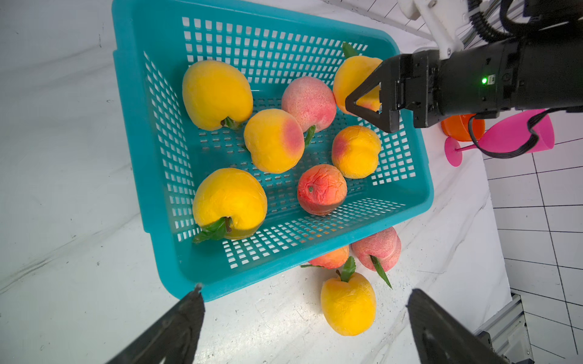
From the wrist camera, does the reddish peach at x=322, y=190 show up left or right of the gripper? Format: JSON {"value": "right"}
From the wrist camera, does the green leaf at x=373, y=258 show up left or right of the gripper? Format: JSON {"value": "right"}
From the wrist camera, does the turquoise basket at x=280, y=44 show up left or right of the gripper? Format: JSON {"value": "left"}
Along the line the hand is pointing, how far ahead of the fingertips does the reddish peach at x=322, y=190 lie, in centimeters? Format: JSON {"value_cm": 17.1}
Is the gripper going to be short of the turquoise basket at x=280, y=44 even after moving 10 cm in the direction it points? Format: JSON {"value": true}
